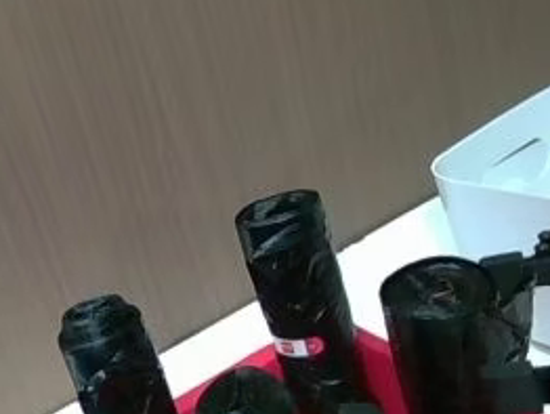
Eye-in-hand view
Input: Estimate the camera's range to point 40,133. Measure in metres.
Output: 0.552 m.
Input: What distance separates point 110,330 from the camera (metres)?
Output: 0.381 m.
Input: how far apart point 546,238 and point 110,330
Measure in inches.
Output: 7.7 in.
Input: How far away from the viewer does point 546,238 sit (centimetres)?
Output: 37.1 cm.
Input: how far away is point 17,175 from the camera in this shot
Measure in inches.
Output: 21.6 in.
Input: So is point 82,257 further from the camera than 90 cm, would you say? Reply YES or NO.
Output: NO.
